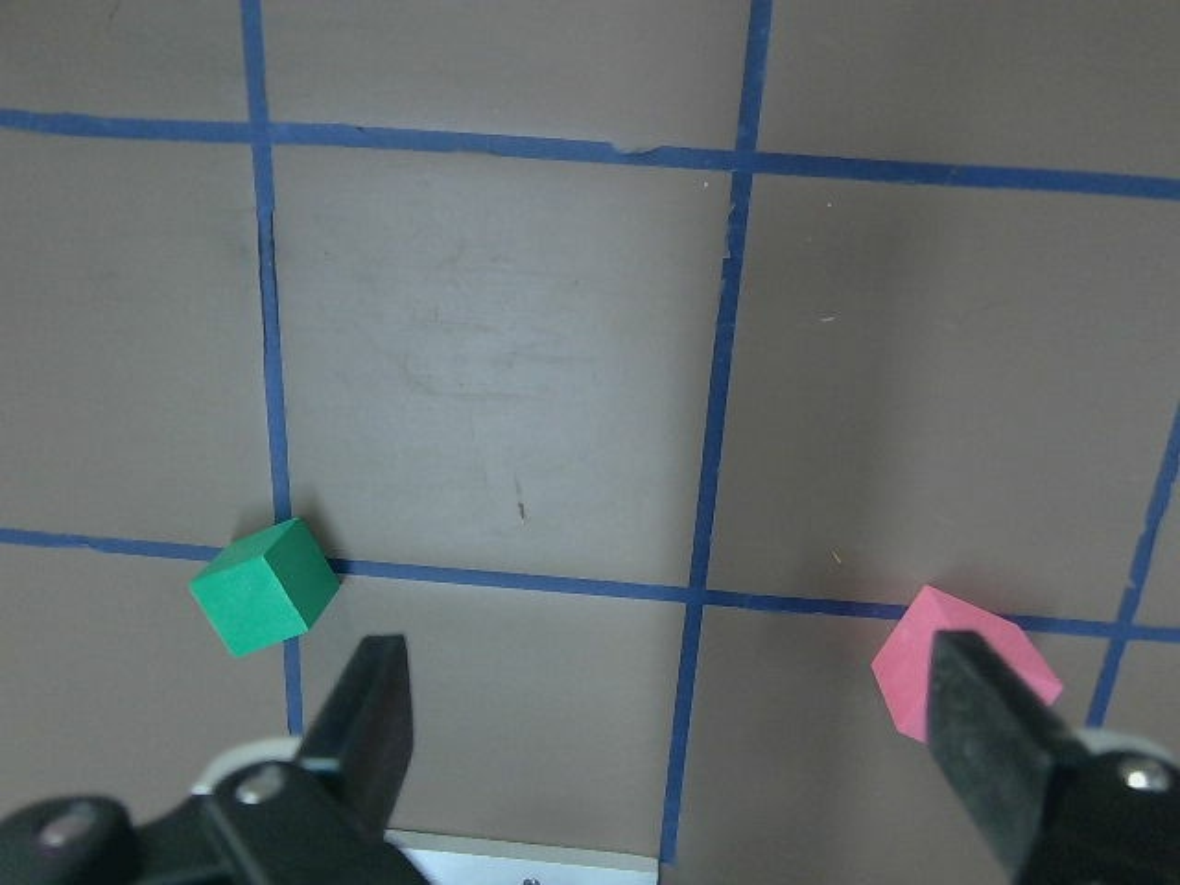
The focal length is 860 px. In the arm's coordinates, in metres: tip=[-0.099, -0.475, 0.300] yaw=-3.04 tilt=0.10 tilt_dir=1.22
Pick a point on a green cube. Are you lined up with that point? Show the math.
Green cube: pixel (268, 585)
Where the gripper would land: (666, 341)
Gap right in the picture ~ -0.209 m
Gap up in the picture ~ -0.119 m
Picture right, in the arm's axes = (cos(yaw), sin(yaw)) = (cos(-3.04), sin(-3.04)) = (-0.995, -0.101)
Picture up, in the arm's axes = (-sin(yaw), cos(yaw)) = (0.101, -0.995)
Move = gap right * picture right + gap up * picture up = -0.209 * (-0.995, -0.101) + (-0.119) * (0.101, -0.995) = (0.196, 0.140) m
Target = tip + move = (-0.099, -0.475) + (0.196, 0.140) = (0.097, -0.335) m
Length of the move = sqrt(0.196**2 + 0.140**2) = 0.241 m
Lined up (within 0.02 m)? 0.241 >= 0.02, so no
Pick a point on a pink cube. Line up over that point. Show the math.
Pink cube: pixel (904, 659)
Where the gripper would land: (666, 341)
Gap right in the picture ~ 0.129 m
Gap up in the picture ~ -0.171 m
Picture right, in the arm's axes = (cos(yaw), sin(yaw)) = (cos(-3.04), sin(-3.04)) = (-0.995, -0.101)
Picture up, in the arm's axes = (-sin(yaw), cos(yaw)) = (0.101, -0.995)
Move = gap right * picture right + gap up * picture up = 0.129 * (-0.995, -0.101) + (-0.171) * (0.101, -0.995) = (-0.146, 0.157) m
Target = tip + move = (-0.099, -0.475) + (-0.146, 0.157) = (-0.245, -0.318) m
Length of the move = sqrt((-0.146)**2 + 0.157**2) = 0.214 m
Already lined up (within 0.02 m)? 0.214 >= 0.02, so no
